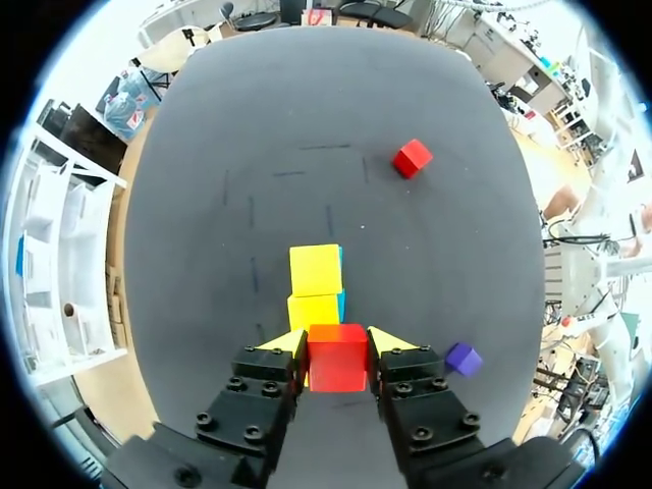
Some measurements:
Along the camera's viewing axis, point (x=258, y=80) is 241 mm out.
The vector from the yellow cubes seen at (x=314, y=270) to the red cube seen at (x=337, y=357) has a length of 54 mm.
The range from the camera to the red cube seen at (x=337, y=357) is 95 mm.
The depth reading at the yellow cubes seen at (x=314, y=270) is 129 mm.
